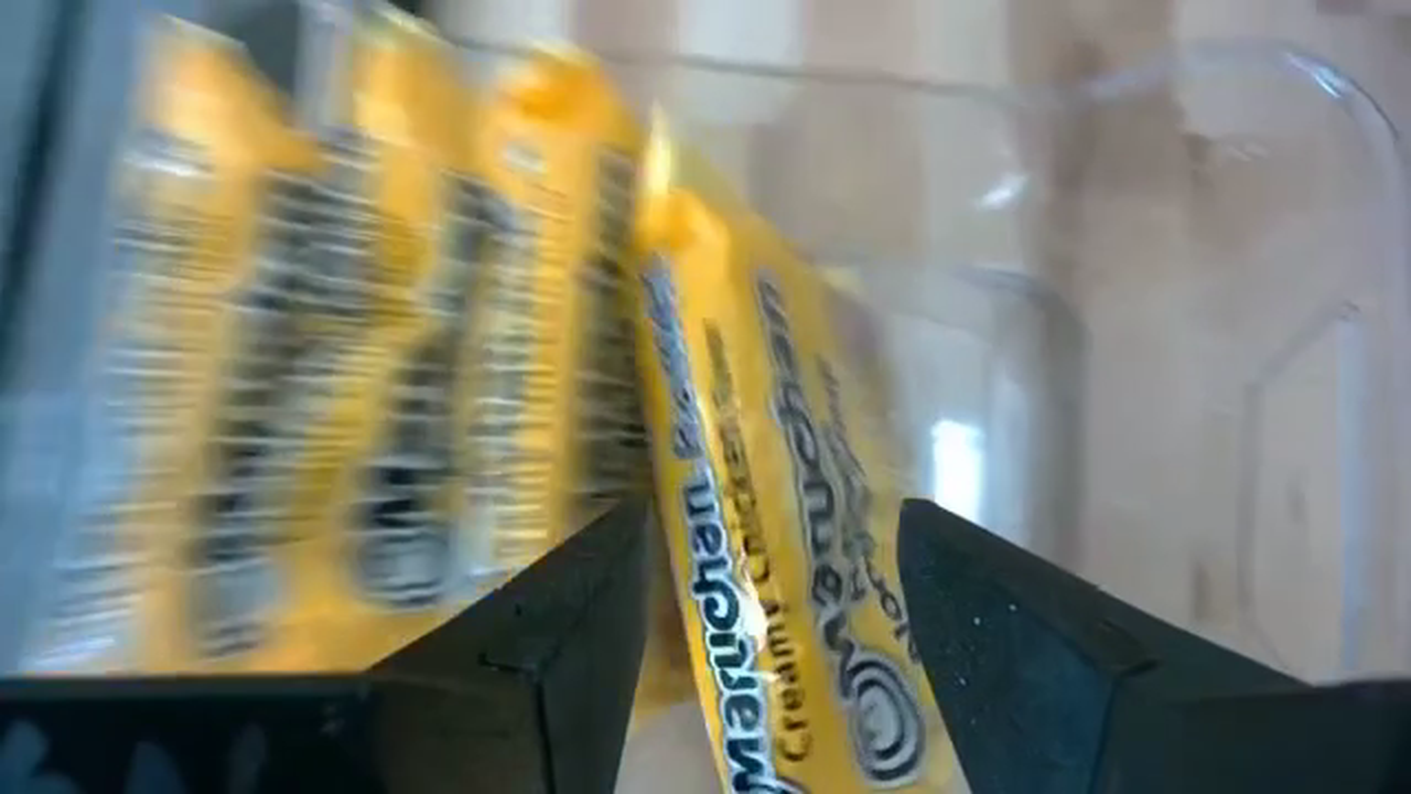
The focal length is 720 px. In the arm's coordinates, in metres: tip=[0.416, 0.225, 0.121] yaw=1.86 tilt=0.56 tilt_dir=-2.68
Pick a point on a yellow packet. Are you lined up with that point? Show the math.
Yellow packet: pixel (759, 508)
Where the gripper would land: (779, 531)
Gap right in the image ≈ -0.004 m
Gap up in the image ≈ 0.004 m
Image right, in the arm's axes = (cos(yaw), sin(yaw)) = (cos(1.86), sin(1.86)) = (-0.285, 0.958)
Image up, in the arm's axes = (-sin(yaw), cos(yaw)) = (-0.958, -0.285)
Move = gap right × image right + gap up × image up = -0.004 × (-0.285, 0.958) + 0.004 × (-0.958, -0.285) = (-0.003, -0.005) m
Target = tip + move = (0.416, 0.225) + (-0.003, -0.005) = (0.413, 0.220) m
Distance to move = √((-0.003)² + (-0.005)²) = 0.006 m
Lined up (within 0.02 m)? 0.006 < 0.02, so yes
